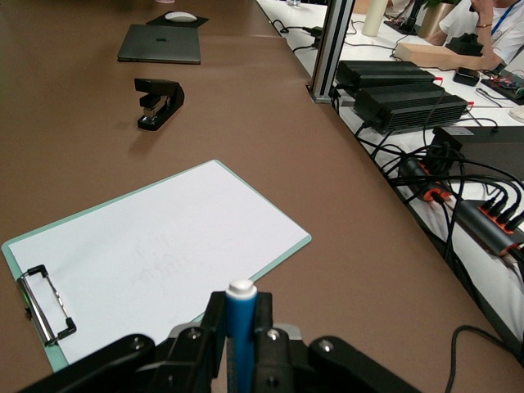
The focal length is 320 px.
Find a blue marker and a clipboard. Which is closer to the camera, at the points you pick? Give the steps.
Blue marker: pixel (241, 294), depth ~ 14.3 cm
Clipboard: pixel (135, 264), depth ~ 36.6 cm
Compare the depths: 14.3 < 36.6
Closer to the camera: blue marker
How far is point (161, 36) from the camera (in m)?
0.971
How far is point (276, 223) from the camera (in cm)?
44.4
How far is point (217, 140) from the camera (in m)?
0.588
